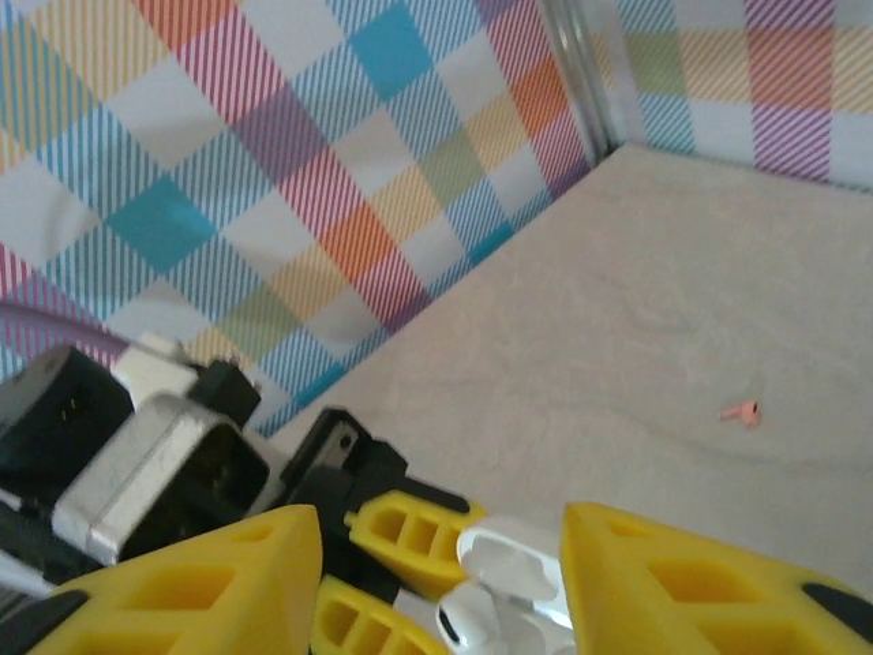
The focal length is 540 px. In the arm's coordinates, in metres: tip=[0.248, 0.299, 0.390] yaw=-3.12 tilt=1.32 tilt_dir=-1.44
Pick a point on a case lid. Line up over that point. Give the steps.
Case lid: pixel (512, 553)
Spot straight below the gripper: (548, 647)
Error right in the picture ≈ -0.003 m
Error up in the picture ≈ 0.020 m
Picture right, in the arm's axes = (cos(yaw), sin(yaw)) = (cos(-3.12), sin(-3.12)) = (-1.000, -0.022)
Picture up, in the arm's axes = (-sin(yaw), cos(yaw)) = (0.022, -1.000)
Move = error right * picture right + error up * picture up = -0.003 * (-1.000, -0.022) + 0.020 * (0.022, -1.000) = (0.003, -0.020) m
Target = tip + move = (0.248, 0.299) + (0.003, -0.020) = (0.251, 0.279) m
Distance to move = sqrt(0.003^2 + (-0.020)^2) = 0.02022 m
Lined up already (within 0.02 m)? 0.02022 >= 0.02, so no
